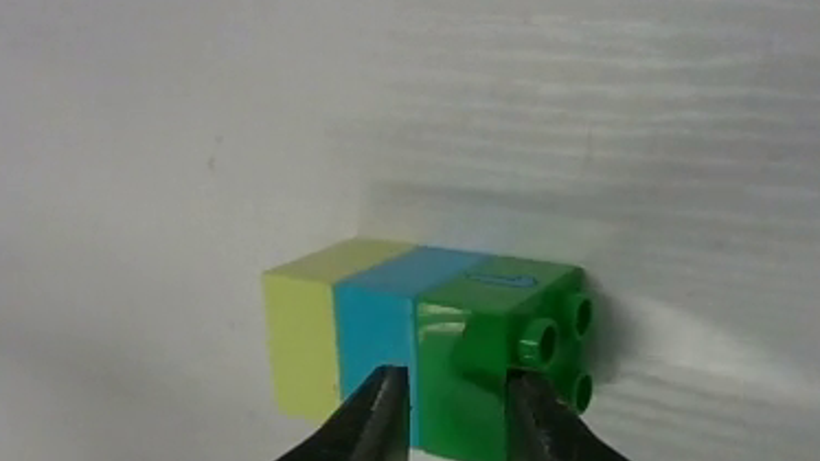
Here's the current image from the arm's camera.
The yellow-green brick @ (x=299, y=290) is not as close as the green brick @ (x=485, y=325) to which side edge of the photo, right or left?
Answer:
Right
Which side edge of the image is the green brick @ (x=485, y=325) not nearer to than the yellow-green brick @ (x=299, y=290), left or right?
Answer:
Left
